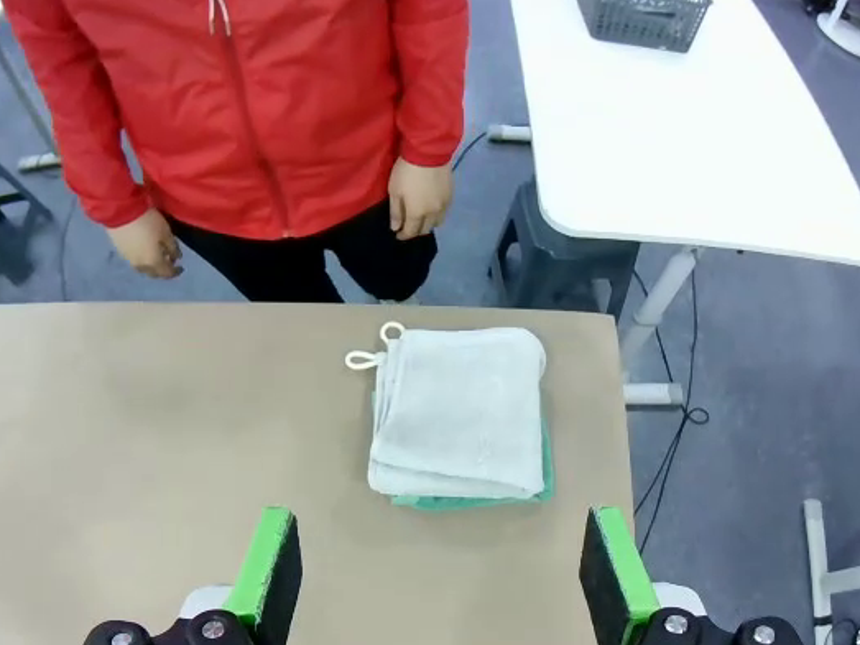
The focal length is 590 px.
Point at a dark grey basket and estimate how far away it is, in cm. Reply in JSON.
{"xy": [637, 4], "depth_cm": 86.0}
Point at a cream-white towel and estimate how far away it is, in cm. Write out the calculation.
Pixel: (461, 408)
Endpoints: (373, 416), (541, 411)
Size in the image = √((541 - 373)² + (416 - 411)²) = 168 px
Physical size ≈ 17.2 cm
Depth = focal length × physical size / size in the image = 590 × 17.2 / 168 = 60.4 cm
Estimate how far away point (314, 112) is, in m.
0.567
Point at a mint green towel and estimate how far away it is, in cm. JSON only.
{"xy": [467, 502], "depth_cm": 59.9}
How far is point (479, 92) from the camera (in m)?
2.108
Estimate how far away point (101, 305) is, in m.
0.711
